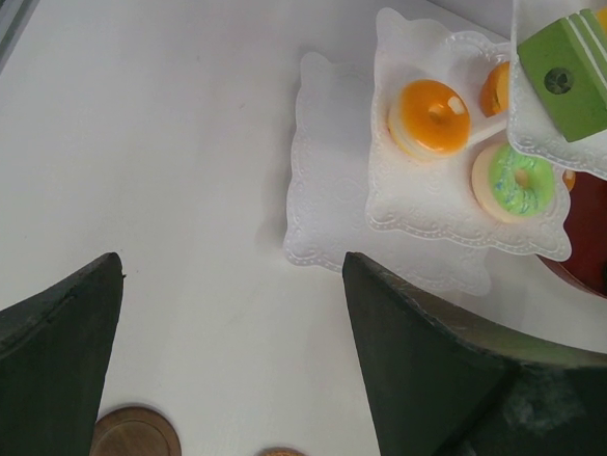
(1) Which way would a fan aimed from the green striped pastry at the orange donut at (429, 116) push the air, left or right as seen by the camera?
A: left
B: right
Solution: A: left
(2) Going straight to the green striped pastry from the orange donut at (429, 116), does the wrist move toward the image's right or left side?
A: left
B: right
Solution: B: right
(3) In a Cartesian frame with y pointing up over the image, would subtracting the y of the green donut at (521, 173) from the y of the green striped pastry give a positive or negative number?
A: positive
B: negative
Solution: A: positive
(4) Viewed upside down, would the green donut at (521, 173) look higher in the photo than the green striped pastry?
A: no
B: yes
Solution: B: yes
